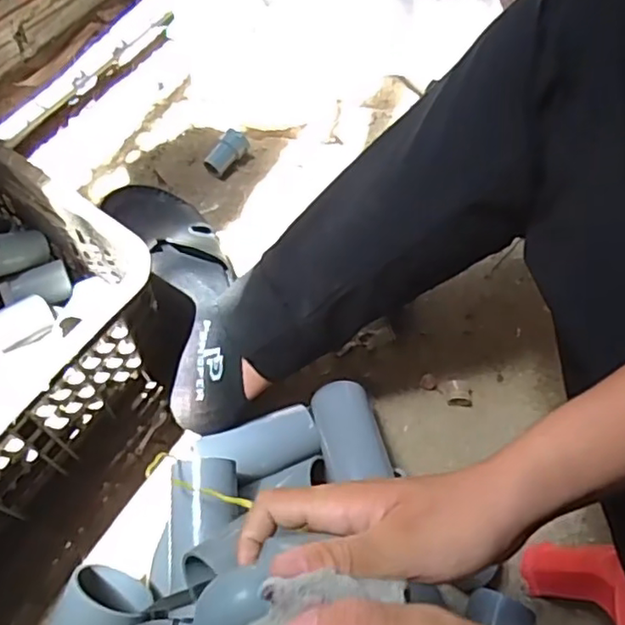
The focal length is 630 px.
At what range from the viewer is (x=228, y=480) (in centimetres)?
52.2

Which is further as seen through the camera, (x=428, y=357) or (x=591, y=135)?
(x=428, y=357)

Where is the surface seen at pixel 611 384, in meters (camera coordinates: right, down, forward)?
(0.160, 0.038, 0.352)

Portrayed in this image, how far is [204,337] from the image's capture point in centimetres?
57.7

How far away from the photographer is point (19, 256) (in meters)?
0.59

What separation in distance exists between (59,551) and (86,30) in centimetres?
70.8

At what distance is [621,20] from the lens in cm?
41.3

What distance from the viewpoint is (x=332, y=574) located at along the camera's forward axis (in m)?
0.29

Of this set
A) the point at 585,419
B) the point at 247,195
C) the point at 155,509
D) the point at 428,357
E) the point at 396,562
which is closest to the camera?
the point at 396,562

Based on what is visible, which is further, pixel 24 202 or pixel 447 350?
pixel 447 350

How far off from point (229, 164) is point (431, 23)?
15.47 inches

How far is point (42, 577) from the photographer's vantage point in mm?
589

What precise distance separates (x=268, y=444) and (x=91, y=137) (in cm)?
48.5

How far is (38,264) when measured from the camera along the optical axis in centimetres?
61.0

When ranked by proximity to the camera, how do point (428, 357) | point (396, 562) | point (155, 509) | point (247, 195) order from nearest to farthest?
point (396, 562), point (155, 509), point (428, 357), point (247, 195)

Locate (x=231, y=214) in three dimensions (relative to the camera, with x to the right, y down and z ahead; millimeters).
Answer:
(-103, -124, 786)

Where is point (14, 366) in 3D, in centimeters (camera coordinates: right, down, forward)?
(-24.8, 4.5, 51.2)

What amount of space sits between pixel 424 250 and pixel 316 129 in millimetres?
404

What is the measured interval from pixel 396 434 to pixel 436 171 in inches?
12.37

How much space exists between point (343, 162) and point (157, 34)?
0.33 m

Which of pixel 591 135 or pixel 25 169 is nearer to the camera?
pixel 591 135

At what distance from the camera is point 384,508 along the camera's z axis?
1.062ft

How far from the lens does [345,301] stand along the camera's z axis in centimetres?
51.6
